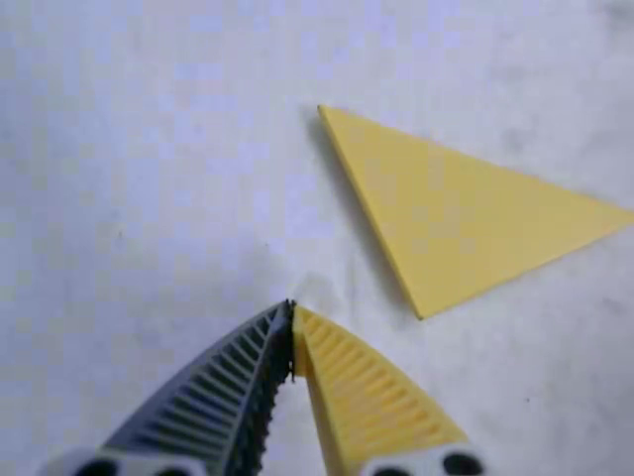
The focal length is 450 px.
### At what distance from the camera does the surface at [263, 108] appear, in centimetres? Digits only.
13.8

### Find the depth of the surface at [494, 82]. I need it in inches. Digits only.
5.3

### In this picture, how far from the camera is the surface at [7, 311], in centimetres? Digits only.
14.5

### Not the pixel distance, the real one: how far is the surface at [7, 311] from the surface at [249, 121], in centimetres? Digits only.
9.9

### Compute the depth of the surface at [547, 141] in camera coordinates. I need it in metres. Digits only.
0.135

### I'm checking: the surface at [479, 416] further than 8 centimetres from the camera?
Yes

